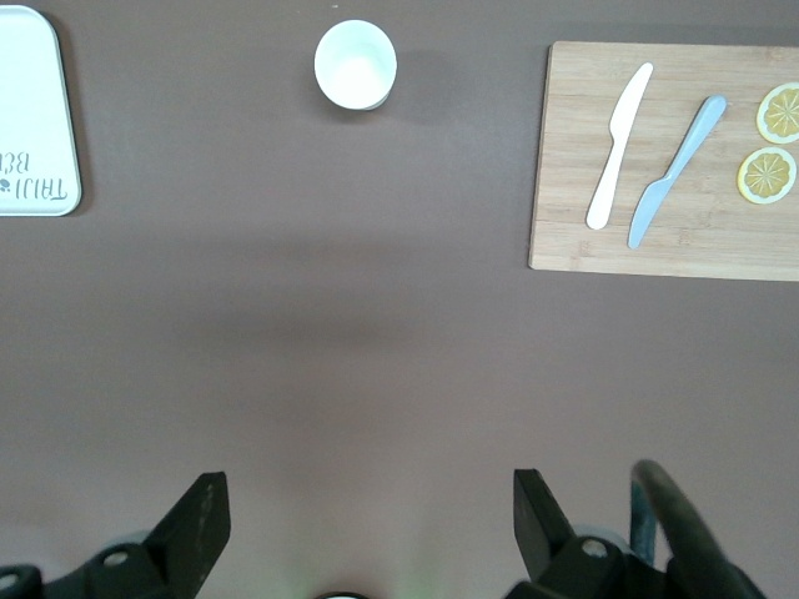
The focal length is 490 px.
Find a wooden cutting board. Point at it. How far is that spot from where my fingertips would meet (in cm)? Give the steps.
Where the fingertips would meet: pixel (370, 477), depth ≈ 16.4 cm
Wooden cutting board: pixel (705, 231), depth ≈ 53.2 cm
Ahead = object depth - fingertip depth = 53.2 - 16.4 = 36.8 cm
Right of the fingertips ≈ 34.8 cm
Down from the fingertips ≈ -13.8 cm
Straight-line distance = √(ahead² + right² + down²) = √(36.8² + 34.8² + (-13.8)²) = 52.5 cm
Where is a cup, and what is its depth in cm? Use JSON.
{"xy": [356, 59], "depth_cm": 51.1}
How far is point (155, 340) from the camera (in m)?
0.60
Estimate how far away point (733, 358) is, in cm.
57.2
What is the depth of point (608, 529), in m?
0.63
